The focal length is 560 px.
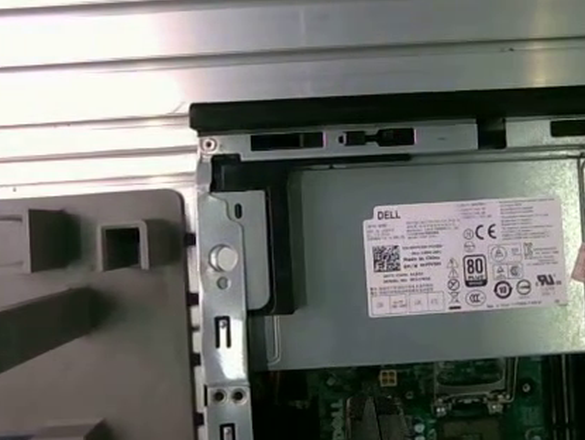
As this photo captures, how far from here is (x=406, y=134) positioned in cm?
20.3

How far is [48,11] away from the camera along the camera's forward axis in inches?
15.32

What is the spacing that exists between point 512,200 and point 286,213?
0.286ft

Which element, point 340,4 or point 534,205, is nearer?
point 534,205

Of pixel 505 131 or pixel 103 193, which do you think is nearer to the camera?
pixel 505 131

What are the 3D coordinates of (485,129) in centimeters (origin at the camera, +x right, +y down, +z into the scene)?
(7.2, -3.4, 20.1)

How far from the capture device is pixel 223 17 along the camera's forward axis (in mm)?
380

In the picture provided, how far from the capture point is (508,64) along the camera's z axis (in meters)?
0.36

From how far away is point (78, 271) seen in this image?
381 mm

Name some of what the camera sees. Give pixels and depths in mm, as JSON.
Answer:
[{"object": "grey fixture tray", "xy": [33, 319], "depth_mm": 313}, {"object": "power supply", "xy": [434, 261], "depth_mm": 212}, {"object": "green motherboard", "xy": [457, 402], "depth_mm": 346}, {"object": "open computer case", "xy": [357, 116], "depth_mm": 202}]

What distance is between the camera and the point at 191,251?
0.38 m

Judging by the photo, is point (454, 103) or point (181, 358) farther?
point (181, 358)

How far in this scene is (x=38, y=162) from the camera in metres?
0.39

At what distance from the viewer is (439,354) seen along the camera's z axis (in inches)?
8.38

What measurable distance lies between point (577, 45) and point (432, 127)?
23.0 centimetres

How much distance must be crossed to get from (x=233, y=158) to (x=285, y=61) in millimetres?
190

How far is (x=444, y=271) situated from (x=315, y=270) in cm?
5.0

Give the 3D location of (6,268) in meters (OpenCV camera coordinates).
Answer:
(-0.186, 0.031, 0.380)
